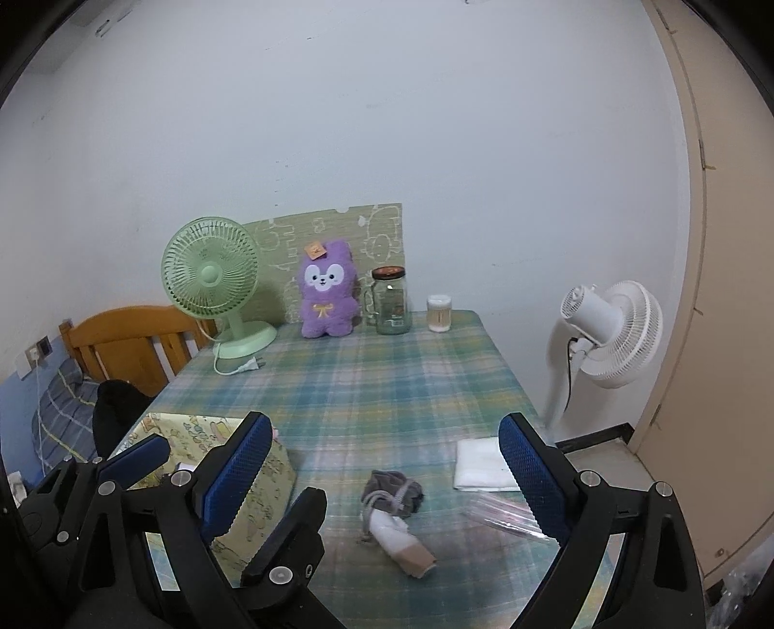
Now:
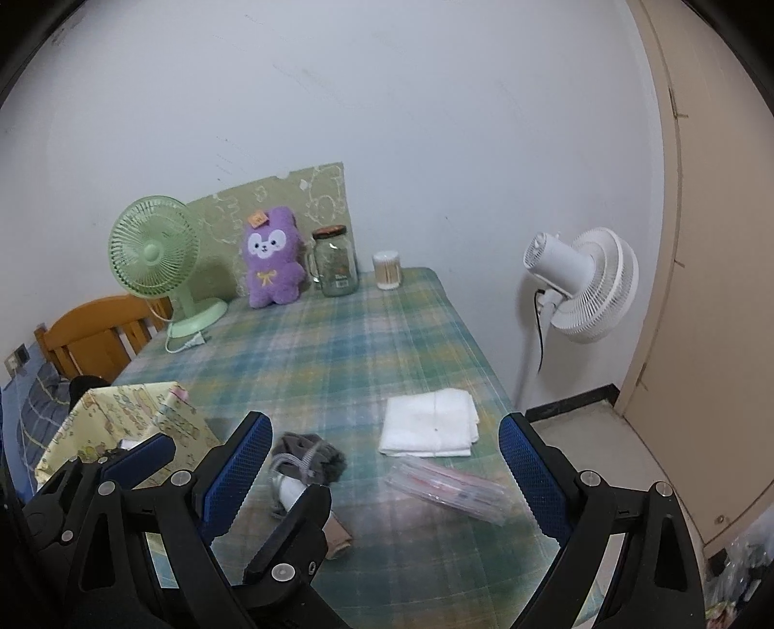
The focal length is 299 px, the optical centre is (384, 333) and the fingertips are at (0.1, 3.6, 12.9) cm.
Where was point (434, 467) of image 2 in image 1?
[502, 500]
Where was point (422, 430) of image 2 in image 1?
[491, 470]
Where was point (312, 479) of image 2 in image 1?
[402, 511]
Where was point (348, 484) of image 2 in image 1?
[426, 514]
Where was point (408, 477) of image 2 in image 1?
[481, 509]
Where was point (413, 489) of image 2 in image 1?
[485, 518]
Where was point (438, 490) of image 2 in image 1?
[507, 518]
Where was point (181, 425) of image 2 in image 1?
[271, 462]
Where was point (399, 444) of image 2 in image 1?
[473, 482]
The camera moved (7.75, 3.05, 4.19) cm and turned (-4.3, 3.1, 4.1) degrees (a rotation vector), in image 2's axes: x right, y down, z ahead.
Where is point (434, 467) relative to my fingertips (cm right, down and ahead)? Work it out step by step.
In image 1: (502, 500)
Lens distortion: too large to triangulate
Depth ≈ 23.5 cm
Right of the camera ≈ 4.3 cm
Down from the camera ≈ 11.5 cm
Offset = (right, down, depth) − fingertips = (4.3, 11.5, 23.5) − (0.1, 3.6, 12.9) = (4.2, 7.9, 10.6) cm
Is that point where the fingertips would close? no
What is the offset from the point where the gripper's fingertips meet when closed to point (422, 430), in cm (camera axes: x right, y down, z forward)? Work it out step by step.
In image 1: (491, 470)
Lens distortion: too large to triangulate
Depth ≈ 26.8 cm
Right of the camera ≈ 3.5 cm
Down from the camera ≈ 9.1 cm
Offset = (right, down, depth) − fingertips = (3.5, 9.1, 26.8) − (0.1, 3.6, 12.9) = (3.4, 5.5, 13.9) cm
Is that point where the fingertips would close? no
